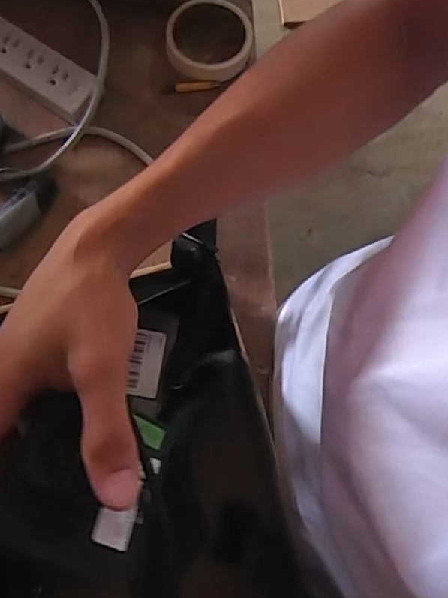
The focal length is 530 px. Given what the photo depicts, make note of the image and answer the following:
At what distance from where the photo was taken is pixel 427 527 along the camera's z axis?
286 mm

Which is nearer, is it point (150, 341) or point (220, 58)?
point (150, 341)

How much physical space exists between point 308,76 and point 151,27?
0.32 m

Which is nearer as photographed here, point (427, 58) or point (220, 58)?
point (427, 58)

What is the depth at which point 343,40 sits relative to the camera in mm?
295

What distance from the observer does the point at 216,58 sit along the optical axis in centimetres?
54.4

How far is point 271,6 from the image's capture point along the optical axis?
5.375 feet

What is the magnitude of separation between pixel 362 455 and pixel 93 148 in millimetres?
360

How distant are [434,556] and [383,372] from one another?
8.6 centimetres

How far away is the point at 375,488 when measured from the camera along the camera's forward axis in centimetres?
31.3

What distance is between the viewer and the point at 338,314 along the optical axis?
0.36m

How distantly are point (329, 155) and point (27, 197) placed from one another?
28.1 centimetres

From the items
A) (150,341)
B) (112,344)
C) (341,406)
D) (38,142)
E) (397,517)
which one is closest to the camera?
(112,344)

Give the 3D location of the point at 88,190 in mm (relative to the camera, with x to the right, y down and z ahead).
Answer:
(-132, -106, 504)

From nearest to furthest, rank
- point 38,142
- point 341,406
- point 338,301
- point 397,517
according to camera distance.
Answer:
point 397,517 < point 341,406 < point 338,301 < point 38,142

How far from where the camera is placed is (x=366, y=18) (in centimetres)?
29.2

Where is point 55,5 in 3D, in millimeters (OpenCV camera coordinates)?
(-185, -322, 535)

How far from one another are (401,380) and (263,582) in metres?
0.22

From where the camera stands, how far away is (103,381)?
9.77 inches

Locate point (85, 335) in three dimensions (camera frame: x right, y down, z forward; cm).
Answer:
(-6.5, 1.7, 25.0)

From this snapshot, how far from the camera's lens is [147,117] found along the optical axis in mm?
519

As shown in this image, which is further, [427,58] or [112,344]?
[427,58]

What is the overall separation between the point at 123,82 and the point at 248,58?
0.13 meters
